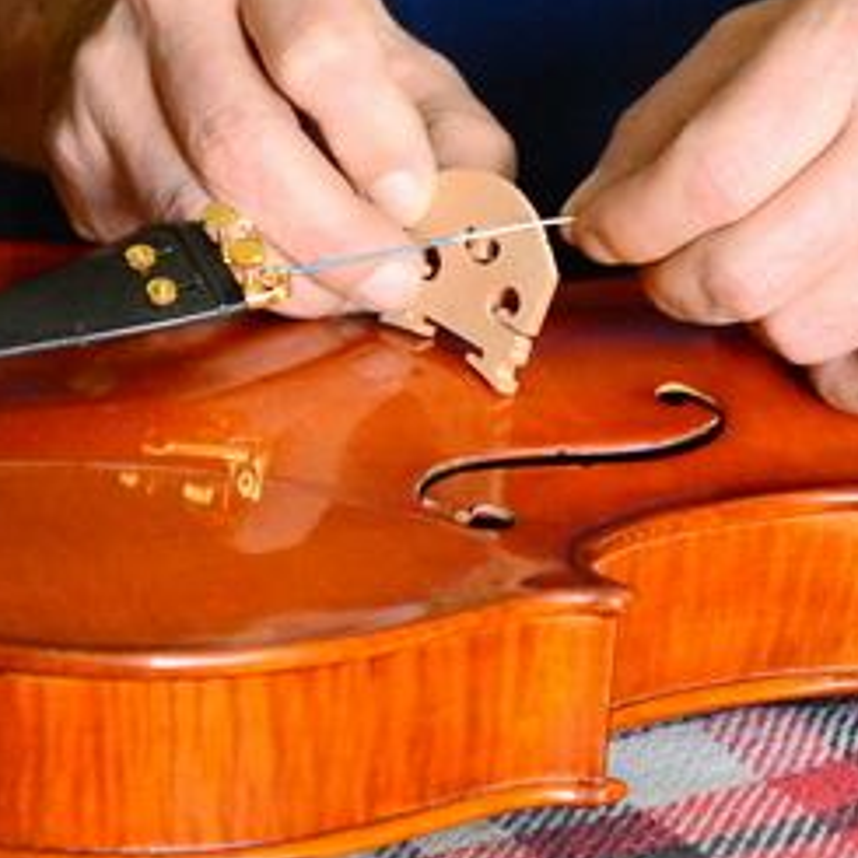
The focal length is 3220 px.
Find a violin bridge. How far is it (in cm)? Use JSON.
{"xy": [485, 274], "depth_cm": 54.2}
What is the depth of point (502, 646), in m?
0.46
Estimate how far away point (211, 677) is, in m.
0.44
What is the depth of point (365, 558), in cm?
46.8
